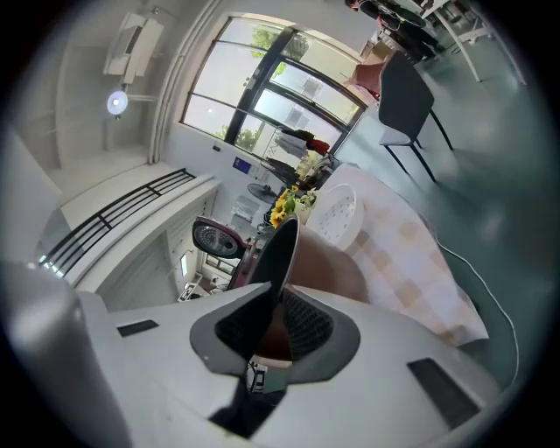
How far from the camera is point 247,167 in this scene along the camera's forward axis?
3.165 meters

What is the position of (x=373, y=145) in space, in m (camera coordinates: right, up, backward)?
(1.383, 1.126, -1.565)

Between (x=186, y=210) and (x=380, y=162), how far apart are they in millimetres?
3374

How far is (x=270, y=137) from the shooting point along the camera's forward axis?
2.939 metres

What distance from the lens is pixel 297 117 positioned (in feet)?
8.625

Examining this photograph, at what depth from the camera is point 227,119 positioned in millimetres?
2745

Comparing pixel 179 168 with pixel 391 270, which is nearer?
pixel 391 270

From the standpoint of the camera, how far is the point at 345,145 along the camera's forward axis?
8.350ft

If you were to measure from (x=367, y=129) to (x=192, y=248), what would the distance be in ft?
19.466

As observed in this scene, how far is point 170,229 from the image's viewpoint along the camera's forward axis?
2213 millimetres

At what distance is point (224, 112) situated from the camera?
2.652 meters

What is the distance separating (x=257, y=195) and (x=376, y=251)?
2742mm

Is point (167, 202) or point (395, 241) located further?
point (167, 202)

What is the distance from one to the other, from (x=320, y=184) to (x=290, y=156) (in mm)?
1002

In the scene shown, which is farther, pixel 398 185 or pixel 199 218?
pixel 398 185

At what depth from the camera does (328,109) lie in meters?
2.415

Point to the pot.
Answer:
(319, 266)

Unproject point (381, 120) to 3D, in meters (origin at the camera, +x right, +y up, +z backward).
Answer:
(0.502, 0.499, -0.458)
